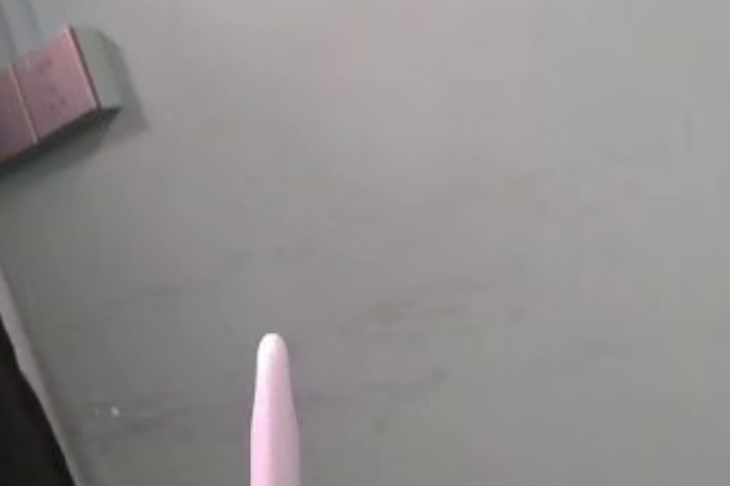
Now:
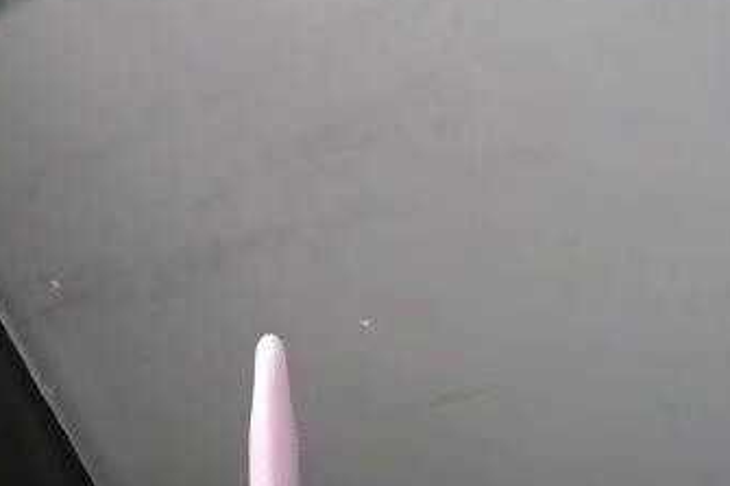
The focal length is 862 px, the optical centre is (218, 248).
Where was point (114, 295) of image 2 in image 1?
[171, 431]
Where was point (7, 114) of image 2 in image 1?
[91, 243]
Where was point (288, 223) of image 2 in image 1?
[353, 385]
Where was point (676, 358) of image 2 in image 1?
out of view
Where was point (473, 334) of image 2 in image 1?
out of view
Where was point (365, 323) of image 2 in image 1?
out of view
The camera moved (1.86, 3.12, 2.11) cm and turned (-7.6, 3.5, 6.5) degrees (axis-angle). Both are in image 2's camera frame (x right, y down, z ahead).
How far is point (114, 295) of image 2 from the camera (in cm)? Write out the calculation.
Match in image 1: (171, 431)
Lens distortion: small
With the camera's turn undone = (171, 431) rotated by (7.6, -3.5, -6.5) degrees = (134, 322)
Parallax in y = 322 - 295 = 27 px
Pixels from centre = 322 - 248 = 74 px
Depth = (focal length · move down - pixels from centre · move ahead) / parallax = (862 · 3.12 - 74 · 2.11) / 27 = (2689.44 - 156.14) / 27 = 2533.3 / 27 = 93.8 cm
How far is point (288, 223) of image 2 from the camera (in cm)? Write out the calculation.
Match in image 1: (353, 385)
Lens distortion: small
With the camera's turn undone = (353, 385) rotated by (7.6, -3.5, -6.5) degrees = (306, 256)
Parallax in y = 256 - 223 = 33 px
Pixels from centre = 256 - 248 = 8 px
Depth = (focal length · move down - pixels from centre · move ahead) / parallax = (862 · 3.12 - 8 · 2.11) / 33 = (2689.44 - 16.88) / 33 = 2672.56 / 33 = 81.0 cm
